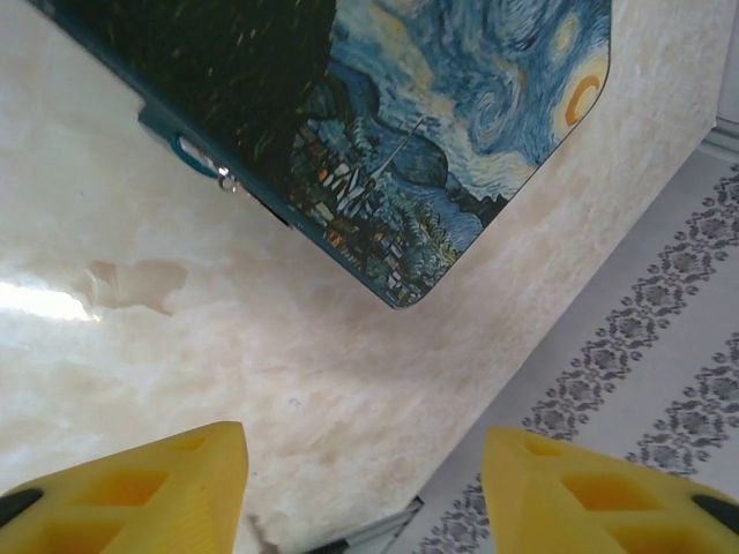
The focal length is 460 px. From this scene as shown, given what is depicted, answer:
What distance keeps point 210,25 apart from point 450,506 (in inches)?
31.39

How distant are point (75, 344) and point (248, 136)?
0.455 feet

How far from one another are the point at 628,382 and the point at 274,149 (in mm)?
706

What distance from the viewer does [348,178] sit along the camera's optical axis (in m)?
0.122

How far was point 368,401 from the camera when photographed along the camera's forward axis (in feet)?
1.295

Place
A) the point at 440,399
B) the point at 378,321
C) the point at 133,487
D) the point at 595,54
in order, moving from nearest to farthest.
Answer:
the point at 133,487 < the point at 595,54 < the point at 378,321 < the point at 440,399

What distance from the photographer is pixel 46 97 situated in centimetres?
13.2

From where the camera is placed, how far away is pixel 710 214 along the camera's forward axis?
0.646 meters

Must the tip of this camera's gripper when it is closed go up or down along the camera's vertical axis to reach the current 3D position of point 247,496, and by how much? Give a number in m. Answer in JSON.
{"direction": "down", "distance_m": 0.134}

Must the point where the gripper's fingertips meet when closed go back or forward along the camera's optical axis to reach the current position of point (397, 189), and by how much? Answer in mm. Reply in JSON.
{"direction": "forward", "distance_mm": 45}

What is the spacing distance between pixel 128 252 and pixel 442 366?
346mm

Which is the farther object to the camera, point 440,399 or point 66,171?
point 440,399

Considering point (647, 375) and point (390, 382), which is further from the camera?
point (647, 375)

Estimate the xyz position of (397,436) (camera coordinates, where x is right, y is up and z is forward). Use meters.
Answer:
(0.039, -0.169, 0.492)

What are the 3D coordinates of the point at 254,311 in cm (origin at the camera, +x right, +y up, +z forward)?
(-5.7, -1.6, 24.0)

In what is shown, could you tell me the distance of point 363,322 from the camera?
31.5 cm

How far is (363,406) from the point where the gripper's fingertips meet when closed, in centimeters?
30.7

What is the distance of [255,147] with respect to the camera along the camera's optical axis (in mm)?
99

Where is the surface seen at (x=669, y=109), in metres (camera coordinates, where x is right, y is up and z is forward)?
(0.315, 0.176, 0.460)

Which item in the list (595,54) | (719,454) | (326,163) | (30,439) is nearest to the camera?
(326,163)

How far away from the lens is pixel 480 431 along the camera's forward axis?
74.2 cm

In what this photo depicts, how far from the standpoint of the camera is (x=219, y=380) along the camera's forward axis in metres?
0.253

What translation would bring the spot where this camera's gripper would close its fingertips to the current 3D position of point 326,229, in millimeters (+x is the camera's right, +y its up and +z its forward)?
(-11, 49, 35)

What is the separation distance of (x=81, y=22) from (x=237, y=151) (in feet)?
0.115

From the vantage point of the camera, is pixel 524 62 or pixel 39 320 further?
pixel 39 320

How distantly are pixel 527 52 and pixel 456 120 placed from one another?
32 mm

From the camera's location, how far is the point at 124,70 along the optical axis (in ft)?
0.249
